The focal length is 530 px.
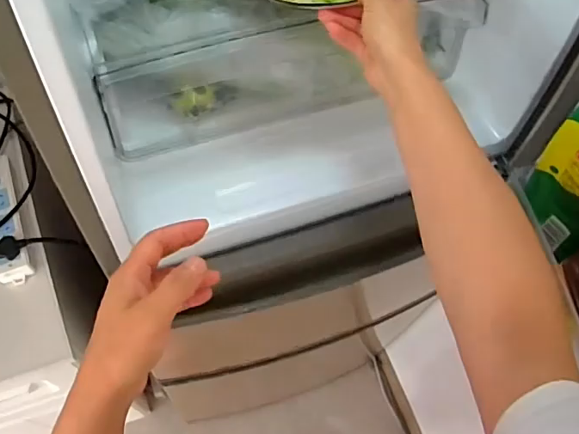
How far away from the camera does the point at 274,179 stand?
556 mm

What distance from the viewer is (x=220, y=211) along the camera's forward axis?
1.643ft

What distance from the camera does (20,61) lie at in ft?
0.815

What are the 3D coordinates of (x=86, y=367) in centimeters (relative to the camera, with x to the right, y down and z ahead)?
(-13.0, 10.0, 31.9)

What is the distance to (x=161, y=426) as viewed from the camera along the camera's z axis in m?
1.262

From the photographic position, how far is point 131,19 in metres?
0.499

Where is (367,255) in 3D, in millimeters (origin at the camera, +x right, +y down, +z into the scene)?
(87, 42, 583)

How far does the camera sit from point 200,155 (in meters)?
0.565

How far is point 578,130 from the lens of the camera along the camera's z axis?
396 mm

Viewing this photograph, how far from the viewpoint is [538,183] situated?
48.7 cm

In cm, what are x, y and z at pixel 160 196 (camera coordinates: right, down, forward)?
(-12.3, -1.9, 49.8)

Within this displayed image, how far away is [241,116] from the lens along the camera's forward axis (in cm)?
58.9
